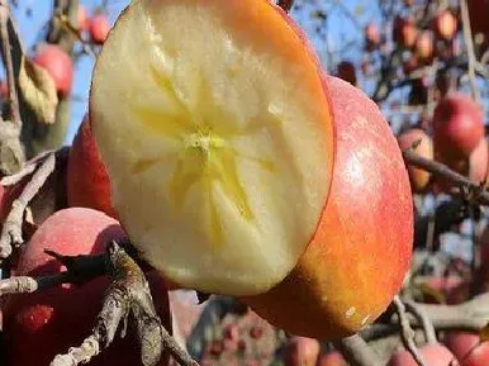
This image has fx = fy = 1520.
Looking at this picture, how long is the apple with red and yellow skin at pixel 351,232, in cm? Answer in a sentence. Measured along its longest side, the apple with red and yellow skin at pixel 351,232 is about 7.6cm.
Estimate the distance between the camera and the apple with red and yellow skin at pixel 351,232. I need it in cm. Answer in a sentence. The apple with red and yellow skin at pixel 351,232 sits 49.0cm from the camera.
